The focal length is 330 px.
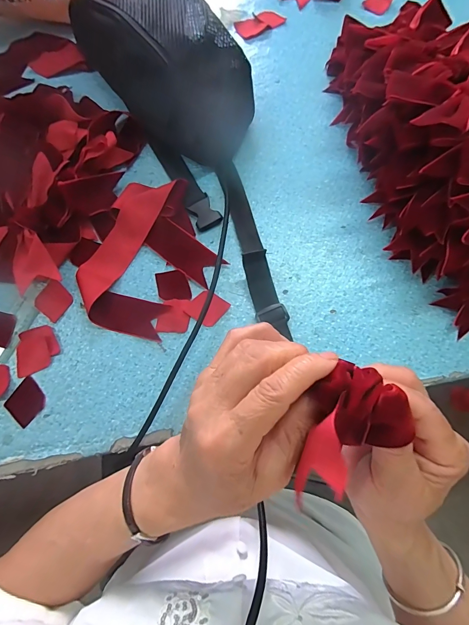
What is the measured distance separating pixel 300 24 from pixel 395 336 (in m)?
0.44

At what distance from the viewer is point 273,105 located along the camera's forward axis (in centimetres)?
41.4

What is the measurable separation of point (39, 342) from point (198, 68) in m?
0.34

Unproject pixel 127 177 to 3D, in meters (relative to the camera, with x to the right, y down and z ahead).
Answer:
(-0.128, -0.162, 0.386)

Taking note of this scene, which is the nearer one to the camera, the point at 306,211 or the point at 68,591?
the point at 68,591

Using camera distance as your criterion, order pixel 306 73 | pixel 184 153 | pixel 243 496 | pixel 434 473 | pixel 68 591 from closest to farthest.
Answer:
pixel 243 496 < pixel 434 473 < pixel 68 591 < pixel 184 153 < pixel 306 73

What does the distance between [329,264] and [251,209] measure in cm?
10.7

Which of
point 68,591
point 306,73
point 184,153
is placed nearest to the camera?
point 68,591

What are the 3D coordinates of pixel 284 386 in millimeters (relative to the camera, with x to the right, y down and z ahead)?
(25, 37, 165)

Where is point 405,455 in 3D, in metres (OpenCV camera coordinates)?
(0.098, 0.082, 0.194)

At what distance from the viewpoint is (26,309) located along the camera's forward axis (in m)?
0.34

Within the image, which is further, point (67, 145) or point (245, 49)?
point (245, 49)

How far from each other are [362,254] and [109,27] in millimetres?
366

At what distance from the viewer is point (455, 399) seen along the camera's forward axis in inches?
41.06

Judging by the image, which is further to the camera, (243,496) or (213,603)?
(213,603)

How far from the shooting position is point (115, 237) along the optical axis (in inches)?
14.02

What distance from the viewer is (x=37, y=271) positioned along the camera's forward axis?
316 millimetres

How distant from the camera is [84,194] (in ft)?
1.14

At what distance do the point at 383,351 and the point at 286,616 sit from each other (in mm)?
227

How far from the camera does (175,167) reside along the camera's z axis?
1.269 feet

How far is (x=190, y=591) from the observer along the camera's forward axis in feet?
0.75

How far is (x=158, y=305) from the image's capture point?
0.34 m

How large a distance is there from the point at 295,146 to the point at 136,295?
0.26 meters
